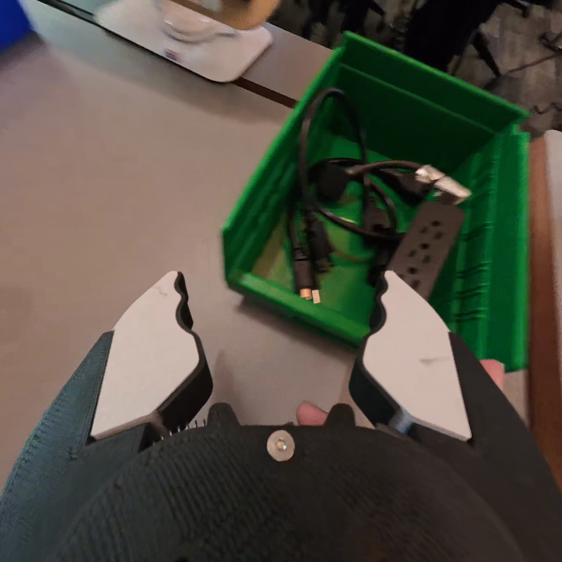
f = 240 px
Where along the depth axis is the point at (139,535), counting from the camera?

Around 1.5 in.

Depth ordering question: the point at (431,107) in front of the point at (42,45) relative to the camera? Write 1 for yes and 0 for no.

1

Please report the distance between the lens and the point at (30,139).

Around 10.7 in.

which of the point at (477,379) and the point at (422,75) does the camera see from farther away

The point at (422,75).

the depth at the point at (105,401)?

Around 2.4 in.

